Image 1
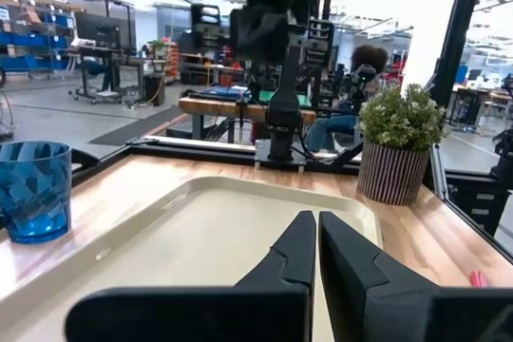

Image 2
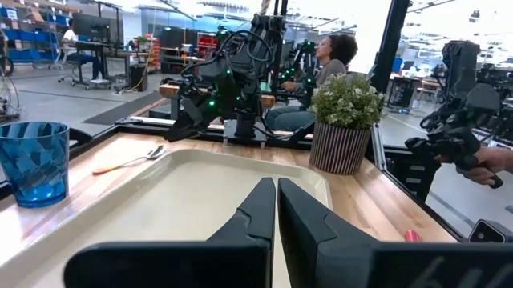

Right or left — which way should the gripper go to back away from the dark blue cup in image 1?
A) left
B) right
B)
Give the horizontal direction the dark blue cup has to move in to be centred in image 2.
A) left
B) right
B)
